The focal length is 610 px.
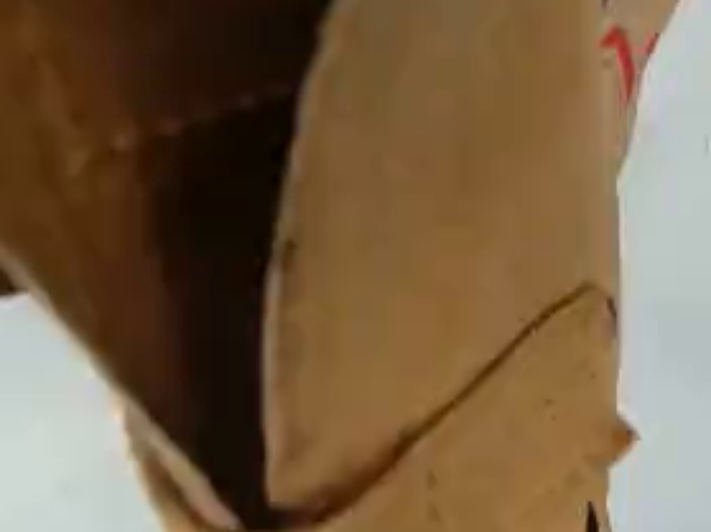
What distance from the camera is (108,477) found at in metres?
0.761

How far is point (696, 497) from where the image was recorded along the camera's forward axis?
567mm

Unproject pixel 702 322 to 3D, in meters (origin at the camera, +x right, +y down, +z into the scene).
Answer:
(0.335, 0.052, 0.537)

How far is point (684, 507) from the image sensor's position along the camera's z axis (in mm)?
573

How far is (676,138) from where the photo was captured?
51.6cm

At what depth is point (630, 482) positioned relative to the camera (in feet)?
1.919

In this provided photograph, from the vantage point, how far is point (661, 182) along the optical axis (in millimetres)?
527

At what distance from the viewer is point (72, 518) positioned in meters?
0.789

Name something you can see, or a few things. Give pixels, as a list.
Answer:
- bag [449, 171]

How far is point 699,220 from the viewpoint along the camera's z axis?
52.2 cm
